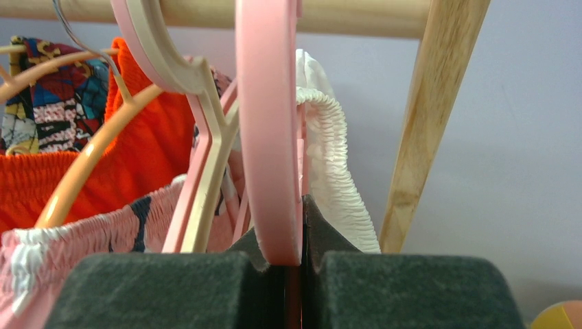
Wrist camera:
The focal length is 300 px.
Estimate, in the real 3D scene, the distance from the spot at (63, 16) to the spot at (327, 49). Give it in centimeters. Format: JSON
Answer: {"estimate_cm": 25.7}
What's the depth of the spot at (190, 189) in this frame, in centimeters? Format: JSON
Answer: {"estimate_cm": 17.2}
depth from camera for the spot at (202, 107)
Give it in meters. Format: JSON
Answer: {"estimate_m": 0.184}
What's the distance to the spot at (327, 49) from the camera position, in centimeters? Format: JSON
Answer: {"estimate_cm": 34.7}
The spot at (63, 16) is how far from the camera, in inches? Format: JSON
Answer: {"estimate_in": 5.9}
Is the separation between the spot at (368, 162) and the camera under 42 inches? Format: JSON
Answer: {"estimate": true}
